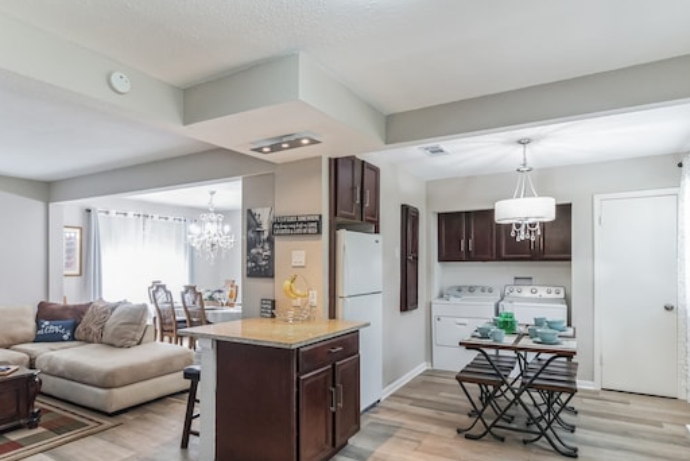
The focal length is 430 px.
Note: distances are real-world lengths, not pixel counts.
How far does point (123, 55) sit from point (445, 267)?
475 cm

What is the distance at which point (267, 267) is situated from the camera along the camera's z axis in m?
3.84

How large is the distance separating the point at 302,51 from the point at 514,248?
13.1ft

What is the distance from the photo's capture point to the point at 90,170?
5.11 m

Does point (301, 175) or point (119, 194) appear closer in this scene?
point (301, 175)

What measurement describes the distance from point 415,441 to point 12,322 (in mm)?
4620

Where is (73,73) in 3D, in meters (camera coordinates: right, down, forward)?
(-1.39, -0.80, 2.19)

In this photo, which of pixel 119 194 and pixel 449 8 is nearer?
pixel 449 8

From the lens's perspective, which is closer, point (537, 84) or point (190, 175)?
point (537, 84)

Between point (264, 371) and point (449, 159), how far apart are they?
10.1 feet

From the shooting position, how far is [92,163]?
188 inches

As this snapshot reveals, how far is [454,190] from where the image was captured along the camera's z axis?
564 centimetres

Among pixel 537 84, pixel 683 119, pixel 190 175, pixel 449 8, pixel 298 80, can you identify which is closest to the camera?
pixel 449 8

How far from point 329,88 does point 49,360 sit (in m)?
3.85

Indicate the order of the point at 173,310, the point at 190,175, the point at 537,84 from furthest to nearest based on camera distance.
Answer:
the point at 173,310 → the point at 190,175 → the point at 537,84

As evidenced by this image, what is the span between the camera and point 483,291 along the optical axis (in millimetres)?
5768

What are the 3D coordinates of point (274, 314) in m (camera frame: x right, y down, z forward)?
(-0.61, 0.72, 3.64)

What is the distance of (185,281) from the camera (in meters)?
8.46

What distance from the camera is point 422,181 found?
5.70m

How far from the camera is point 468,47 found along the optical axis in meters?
2.33

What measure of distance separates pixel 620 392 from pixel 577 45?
3878 millimetres

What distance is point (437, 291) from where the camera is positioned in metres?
5.84

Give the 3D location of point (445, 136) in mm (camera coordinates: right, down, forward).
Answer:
(707, -660, 3139)
